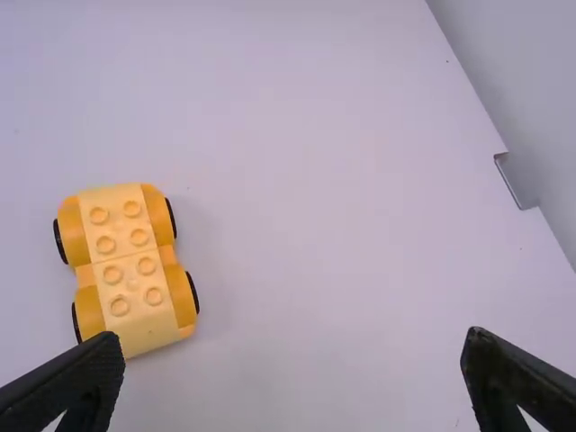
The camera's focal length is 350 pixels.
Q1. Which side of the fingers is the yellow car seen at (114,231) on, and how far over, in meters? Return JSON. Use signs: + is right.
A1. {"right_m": -0.090}

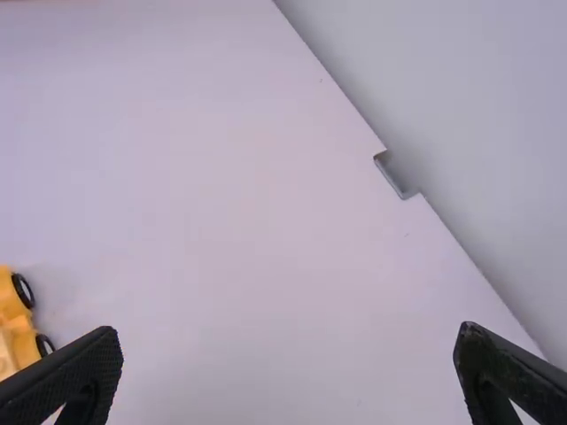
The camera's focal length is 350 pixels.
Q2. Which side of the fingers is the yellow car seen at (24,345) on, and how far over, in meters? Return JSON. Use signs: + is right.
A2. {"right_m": -0.168}

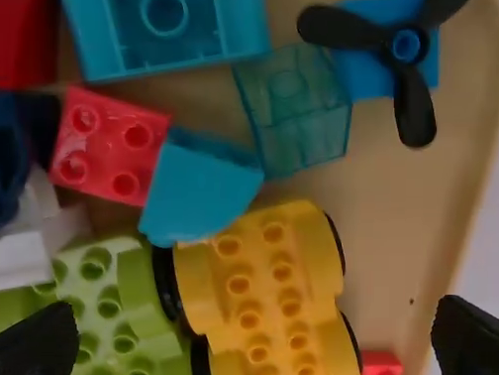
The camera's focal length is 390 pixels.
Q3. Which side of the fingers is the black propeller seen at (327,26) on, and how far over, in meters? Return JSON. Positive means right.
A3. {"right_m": 0.022}

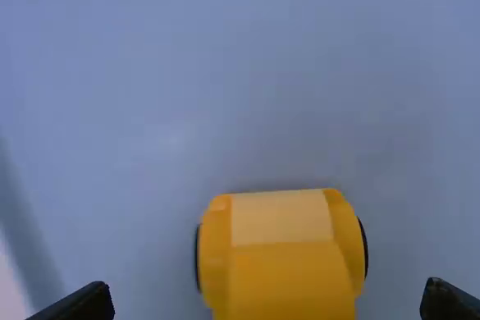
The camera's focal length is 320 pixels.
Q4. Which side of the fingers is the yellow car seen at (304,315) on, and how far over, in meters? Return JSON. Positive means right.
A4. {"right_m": 0.010}

